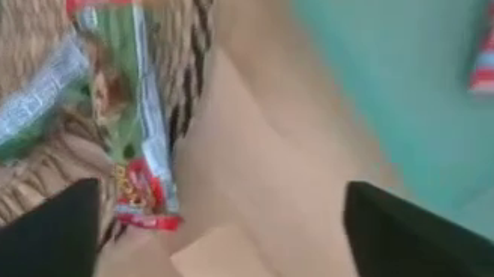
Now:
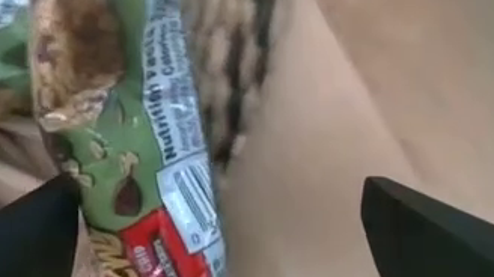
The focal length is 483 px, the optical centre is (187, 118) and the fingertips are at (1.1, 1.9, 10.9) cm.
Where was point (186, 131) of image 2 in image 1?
[155, 124]
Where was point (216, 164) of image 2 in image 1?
[178, 134]
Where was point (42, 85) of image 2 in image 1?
[97, 107]
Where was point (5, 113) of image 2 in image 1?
[81, 116]
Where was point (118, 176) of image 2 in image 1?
[125, 143]
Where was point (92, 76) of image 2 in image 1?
[116, 103]
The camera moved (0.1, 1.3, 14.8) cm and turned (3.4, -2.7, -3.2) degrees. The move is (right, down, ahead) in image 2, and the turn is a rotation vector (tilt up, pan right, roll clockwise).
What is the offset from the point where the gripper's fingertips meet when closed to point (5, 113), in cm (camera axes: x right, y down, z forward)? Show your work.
In image 1: (81, 116)
Lens distortion: small
With the camera's turn undone = (81, 116) rotated by (-3.4, 2.7, 3.2) degrees = (104, 139)
Shift in x = 104 - 5 = 99 px
Pixels from centre = 104 - 187 = -83 px
Depth = (focal length · move right - pixels from centre · move ahead) / shift = (483 · 0.1 - (-83) · 14.8) / 99 = (48.3 - (-1228.4)) / 99 = 1276.7 / 99 = 12.9 cm
Right of the camera = (x - centre x) · depth / focal length = (5 - 187) · 12.9 / 483 = -4.9 cm
Down from the camera = (y - centre y) · depth / focal length = (113 - 118) · 12.9 / 483 = -0.1 cm
From the fingertips = (right, down, depth) - fingertips = (-4.9, -0.1, 12.9) - (1.1, 1.9, 10.9) = (-6.0, -2.0, 2.0) cm
Between the fingers? no
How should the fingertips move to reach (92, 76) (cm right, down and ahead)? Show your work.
In image 1: (116, 103)
Lens distortion: small
With the camera's turn undone = (116, 103) rotated by (-3.4, 2.7, 3.2) degrees = (139, 128)
Shift in y = 128 - 76 = 52 px
Pixels from centre = 128 - 118 = 10 px
Depth = (focal length · move down - pixels from centre · move ahead) / shift = (483 · 1.3 - 10 · 14.8) / 52 = (627.9 - 148) / 52 = 479.9 / 52 = 9.2 cm
Right of the camera = (x - centre x) · depth / focal length = (92 - 187) · 9.2 / 483 = -1.8 cm
Down from the camera = (y - centre y) · depth / focal length = (76 - 118) · 9.2 / 483 = -0.8 cm
From the fingertips = (right, down, depth) - fingertips = (-1.8, -0.8, 9.2) - (1.1, 1.9, 10.9) = (-2.9, -2.7, -1.7) cm
Between the fingers? no
